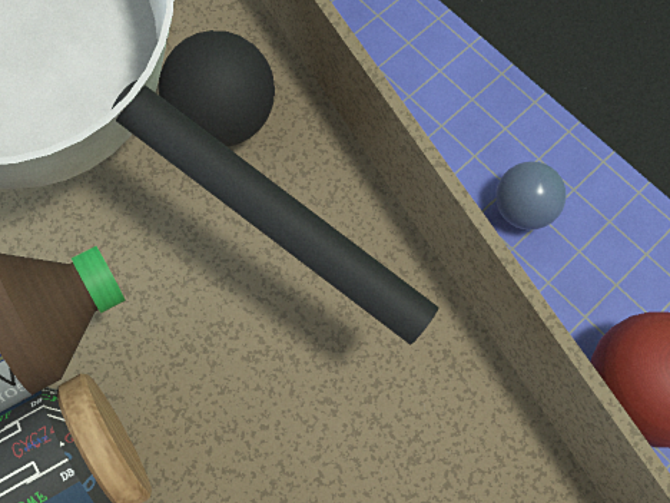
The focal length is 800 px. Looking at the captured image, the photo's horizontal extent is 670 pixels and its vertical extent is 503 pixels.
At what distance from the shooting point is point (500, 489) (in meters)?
0.426

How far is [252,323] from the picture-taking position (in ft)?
1.474

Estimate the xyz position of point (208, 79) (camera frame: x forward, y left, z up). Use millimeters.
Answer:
(429, 68, 92)

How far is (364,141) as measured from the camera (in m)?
0.483

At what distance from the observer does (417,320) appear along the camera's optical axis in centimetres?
35.2

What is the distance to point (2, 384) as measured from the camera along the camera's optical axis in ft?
1.131

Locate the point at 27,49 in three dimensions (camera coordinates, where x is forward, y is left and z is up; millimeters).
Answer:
(434, 168, 110)

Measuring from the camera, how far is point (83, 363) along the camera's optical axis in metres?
0.436

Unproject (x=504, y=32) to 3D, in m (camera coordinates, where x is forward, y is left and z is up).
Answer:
(1.331, -0.281, 0.363)

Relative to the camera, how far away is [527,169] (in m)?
0.454

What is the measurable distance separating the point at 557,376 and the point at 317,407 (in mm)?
128

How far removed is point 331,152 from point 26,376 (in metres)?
0.225

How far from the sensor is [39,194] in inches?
18.48

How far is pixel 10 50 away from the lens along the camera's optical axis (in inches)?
17.02
